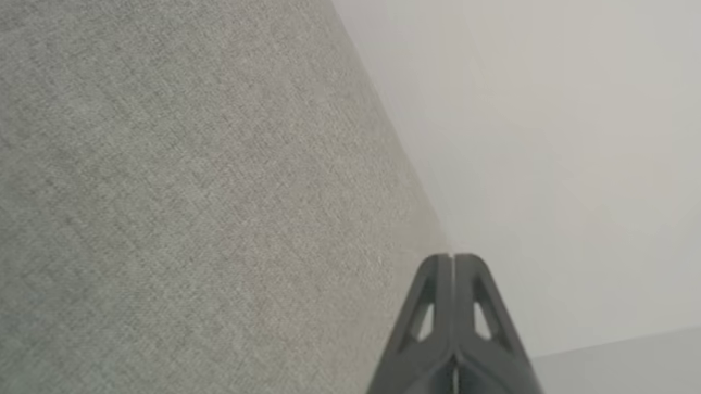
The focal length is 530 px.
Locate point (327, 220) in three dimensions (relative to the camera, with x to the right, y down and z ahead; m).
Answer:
(-0.011, 0.013, 0.301)

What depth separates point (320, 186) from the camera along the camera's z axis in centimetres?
30.7

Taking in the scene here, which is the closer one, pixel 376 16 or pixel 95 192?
pixel 95 192

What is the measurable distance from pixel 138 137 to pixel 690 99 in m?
0.591

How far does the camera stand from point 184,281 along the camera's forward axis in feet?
0.673

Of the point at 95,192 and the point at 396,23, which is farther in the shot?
the point at 396,23

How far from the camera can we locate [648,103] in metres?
0.575

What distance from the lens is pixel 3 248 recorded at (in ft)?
0.525

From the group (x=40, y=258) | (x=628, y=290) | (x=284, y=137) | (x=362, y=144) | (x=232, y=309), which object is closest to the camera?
(x=40, y=258)

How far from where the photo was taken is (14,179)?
0.168m

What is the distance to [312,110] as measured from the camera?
329 mm

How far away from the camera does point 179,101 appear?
9.13 inches

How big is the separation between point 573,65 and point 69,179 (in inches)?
21.55

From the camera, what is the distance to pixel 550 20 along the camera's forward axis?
1.864 feet

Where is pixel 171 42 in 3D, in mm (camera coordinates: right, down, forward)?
(-72, -64, 240)

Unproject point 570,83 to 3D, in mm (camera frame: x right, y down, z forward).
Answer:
(257, -136, 594)

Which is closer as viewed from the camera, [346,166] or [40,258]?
[40,258]

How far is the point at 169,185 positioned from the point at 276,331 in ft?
0.247

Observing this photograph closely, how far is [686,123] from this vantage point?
57.1cm

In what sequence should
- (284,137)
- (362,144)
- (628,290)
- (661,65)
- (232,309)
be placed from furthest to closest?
(628,290) > (661,65) > (362,144) > (284,137) > (232,309)

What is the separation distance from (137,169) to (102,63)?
3.9 cm

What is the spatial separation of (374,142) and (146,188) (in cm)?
22.2

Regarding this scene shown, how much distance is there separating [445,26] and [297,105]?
35.6cm
